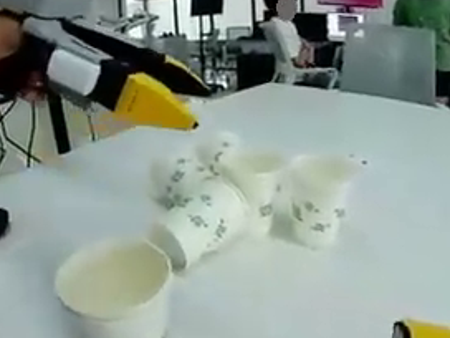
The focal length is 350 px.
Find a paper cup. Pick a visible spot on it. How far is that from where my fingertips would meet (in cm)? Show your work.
Where the fingertips would meet: pixel (219, 297), depth ~ 12.8 cm
Paper cup: pixel (318, 178), depth ~ 33.4 cm
Ahead = object depth - fingertip depth = 33.4 - 12.8 = 20.6 cm
Right of the fingertips ~ 11.7 cm
Down from the fingertips ~ -3.2 cm
Distance = sqrt(ahead**2 + right**2 + down**2) = sqrt(20.6**2 + 11.7**2 + (-3.2)**2) = 23.9 cm
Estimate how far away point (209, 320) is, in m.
0.272
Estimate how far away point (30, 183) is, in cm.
55.7
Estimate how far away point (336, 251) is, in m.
0.343
